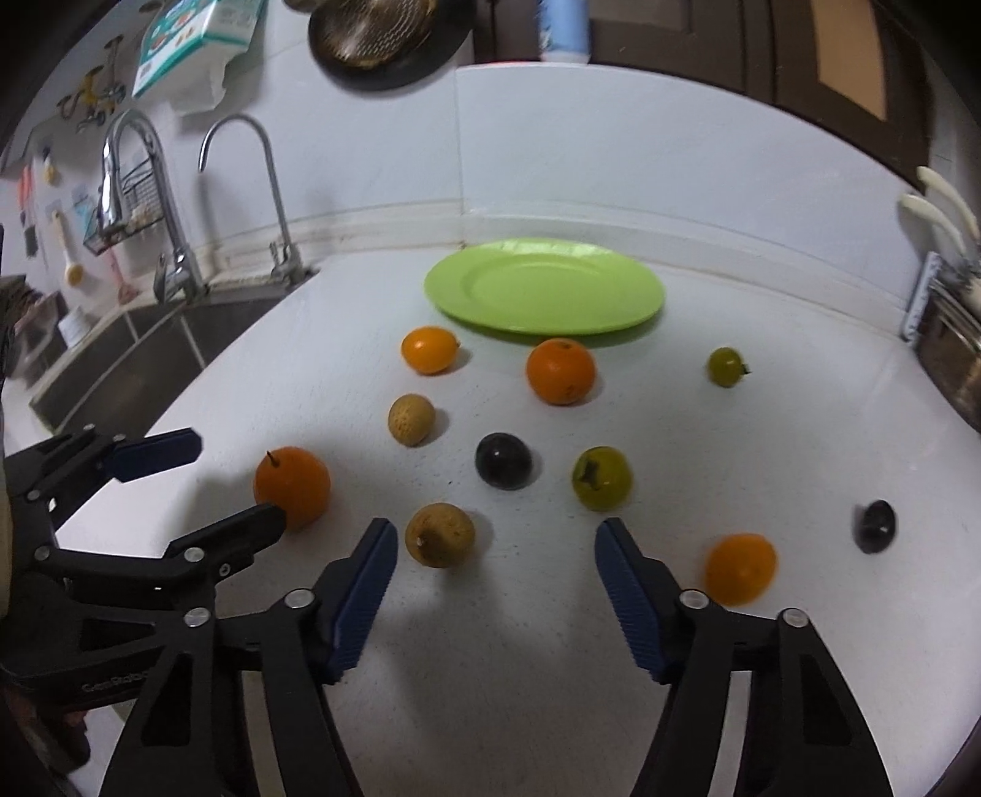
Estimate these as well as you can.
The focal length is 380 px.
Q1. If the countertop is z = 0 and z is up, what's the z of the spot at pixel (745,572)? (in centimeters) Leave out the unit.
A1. 2.5

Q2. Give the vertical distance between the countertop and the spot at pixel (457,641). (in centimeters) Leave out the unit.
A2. 0.0

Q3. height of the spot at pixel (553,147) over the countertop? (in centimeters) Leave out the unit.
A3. 13.3

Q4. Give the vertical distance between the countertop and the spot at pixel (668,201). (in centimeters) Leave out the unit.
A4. 8.2

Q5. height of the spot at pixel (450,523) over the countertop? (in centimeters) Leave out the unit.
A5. 2.4

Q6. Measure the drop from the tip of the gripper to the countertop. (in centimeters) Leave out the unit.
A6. 3.6

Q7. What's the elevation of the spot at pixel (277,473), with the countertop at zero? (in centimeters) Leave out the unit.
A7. 3.4

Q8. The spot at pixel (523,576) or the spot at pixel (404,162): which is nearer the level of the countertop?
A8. spot at pixel (523,576)

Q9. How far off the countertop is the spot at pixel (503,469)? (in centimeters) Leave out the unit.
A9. 1.6

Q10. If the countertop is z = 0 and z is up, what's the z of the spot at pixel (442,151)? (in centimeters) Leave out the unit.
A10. 13.1

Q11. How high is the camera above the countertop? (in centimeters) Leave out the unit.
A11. 15.2

